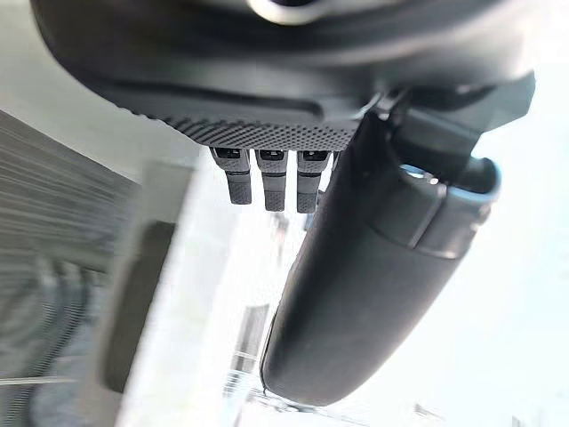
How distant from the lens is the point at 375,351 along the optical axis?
0.068 meters

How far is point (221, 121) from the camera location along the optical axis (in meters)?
0.072

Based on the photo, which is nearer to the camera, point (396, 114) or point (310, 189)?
point (396, 114)

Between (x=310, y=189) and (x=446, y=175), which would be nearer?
(x=446, y=175)

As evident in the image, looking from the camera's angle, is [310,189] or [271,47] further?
[310,189]

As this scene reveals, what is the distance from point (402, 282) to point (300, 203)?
0.119 meters

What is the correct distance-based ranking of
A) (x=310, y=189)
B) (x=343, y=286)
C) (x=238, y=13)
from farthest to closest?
1. (x=310, y=189)
2. (x=343, y=286)
3. (x=238, y=13)

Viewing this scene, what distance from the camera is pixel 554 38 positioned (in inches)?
1.67

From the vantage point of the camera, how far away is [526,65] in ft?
0.136

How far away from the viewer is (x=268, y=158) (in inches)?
4.89

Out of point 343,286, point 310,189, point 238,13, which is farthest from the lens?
point 310,189

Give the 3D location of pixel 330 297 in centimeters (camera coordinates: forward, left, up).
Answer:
(6.0, -0.8, -1.6)

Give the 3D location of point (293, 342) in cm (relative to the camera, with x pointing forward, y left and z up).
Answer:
(7.1, 0.1, -3.1)

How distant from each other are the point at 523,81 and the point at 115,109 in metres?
0.646

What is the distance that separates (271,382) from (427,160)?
7.7 cm

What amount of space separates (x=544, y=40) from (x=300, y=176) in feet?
0.363

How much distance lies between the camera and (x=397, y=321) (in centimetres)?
6.1

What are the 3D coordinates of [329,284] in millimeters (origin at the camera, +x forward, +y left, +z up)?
(59, -7, -13)

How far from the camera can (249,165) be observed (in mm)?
146

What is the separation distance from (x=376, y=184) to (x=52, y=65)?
1.919ft

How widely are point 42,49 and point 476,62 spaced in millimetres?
560

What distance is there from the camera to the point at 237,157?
0.132 m

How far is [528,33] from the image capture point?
38 millimetres
